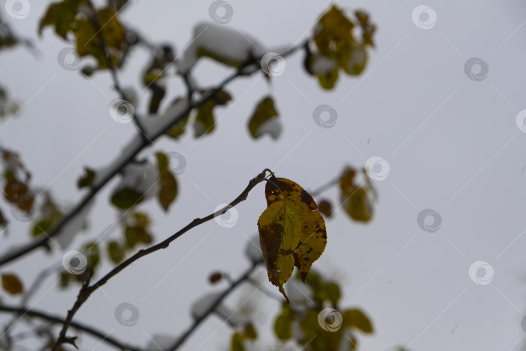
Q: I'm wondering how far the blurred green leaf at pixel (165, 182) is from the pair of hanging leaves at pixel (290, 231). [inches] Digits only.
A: 12.9
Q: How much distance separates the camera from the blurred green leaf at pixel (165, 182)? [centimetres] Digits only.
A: 70.4
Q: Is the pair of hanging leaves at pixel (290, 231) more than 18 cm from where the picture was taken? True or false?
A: true
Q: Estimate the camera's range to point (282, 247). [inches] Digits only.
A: 15.8
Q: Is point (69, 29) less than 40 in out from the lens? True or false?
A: true
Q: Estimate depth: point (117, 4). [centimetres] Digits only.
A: 74.8
